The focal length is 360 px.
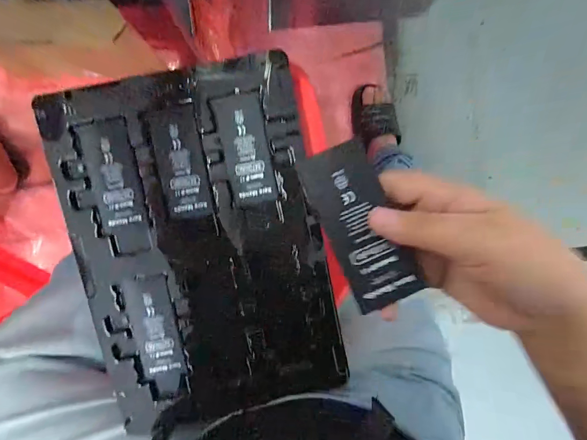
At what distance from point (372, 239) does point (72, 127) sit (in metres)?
0.279

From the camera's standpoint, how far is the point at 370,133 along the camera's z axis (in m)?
0.803

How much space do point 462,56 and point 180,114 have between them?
869 millimetres

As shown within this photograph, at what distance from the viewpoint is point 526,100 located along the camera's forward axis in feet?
3.084

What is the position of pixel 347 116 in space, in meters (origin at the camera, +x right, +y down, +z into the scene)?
(0.129, -0.249, 0.855)

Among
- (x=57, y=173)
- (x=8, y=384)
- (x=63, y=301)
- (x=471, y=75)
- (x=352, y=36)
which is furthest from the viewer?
(x=471, y=75)

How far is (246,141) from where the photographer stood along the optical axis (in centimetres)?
32.9

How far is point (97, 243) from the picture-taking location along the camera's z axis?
1.084 ft

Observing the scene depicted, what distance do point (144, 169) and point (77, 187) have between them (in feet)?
0.203

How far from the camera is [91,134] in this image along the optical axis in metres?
0.318

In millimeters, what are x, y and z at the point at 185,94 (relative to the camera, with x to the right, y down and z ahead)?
(-96, -113, 320)

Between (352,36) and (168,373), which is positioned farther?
(352,36)

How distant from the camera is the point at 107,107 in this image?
1.036ft

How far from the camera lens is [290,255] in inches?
13.68

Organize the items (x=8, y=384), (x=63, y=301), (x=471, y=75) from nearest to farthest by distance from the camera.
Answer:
(x=8, y=384)
(x=63, y=301)
(x=471, y=75)

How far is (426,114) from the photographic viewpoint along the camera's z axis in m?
1.005

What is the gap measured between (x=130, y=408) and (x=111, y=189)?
21.6 centimetres

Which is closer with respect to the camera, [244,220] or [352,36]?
[244,220]

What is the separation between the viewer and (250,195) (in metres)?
0.336

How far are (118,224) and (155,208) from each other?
0.037m

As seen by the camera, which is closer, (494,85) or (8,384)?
(8,384)

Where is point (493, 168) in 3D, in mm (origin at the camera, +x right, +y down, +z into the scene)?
(570, -146, 1014)

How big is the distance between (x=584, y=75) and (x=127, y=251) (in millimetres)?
1142
